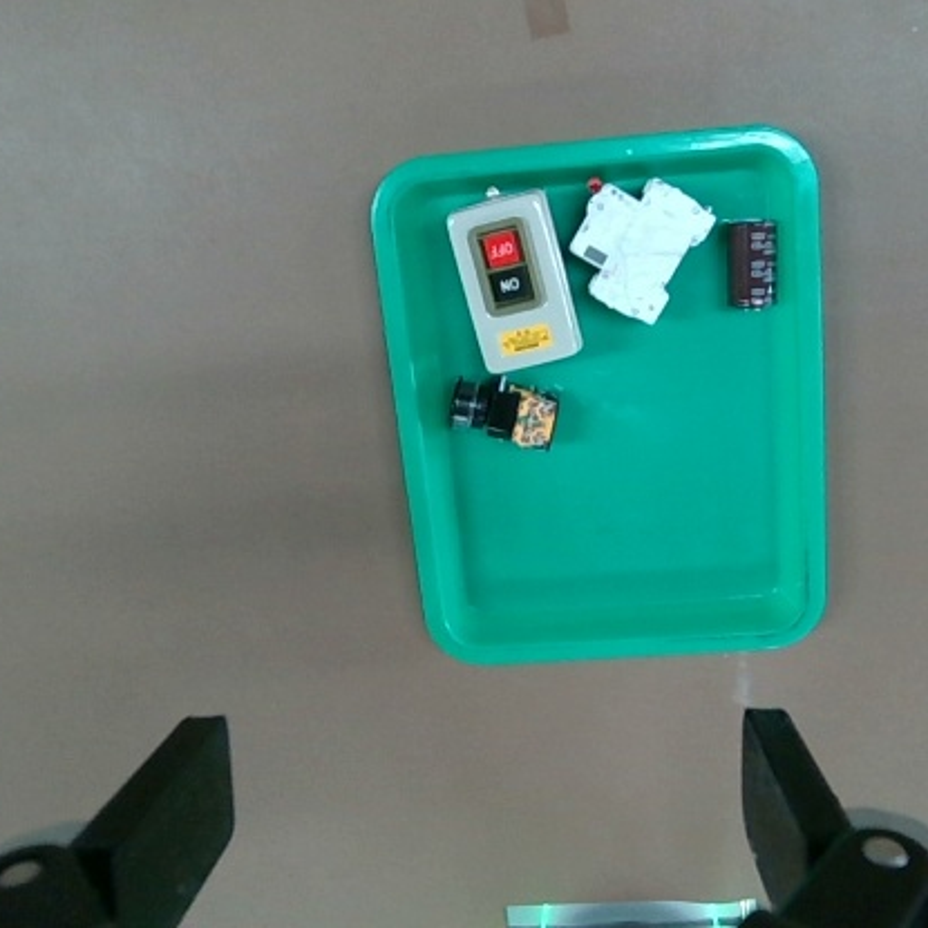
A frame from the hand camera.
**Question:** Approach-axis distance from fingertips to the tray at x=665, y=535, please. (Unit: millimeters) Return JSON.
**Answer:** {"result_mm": 414}

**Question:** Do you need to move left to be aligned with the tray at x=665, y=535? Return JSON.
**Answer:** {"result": false}

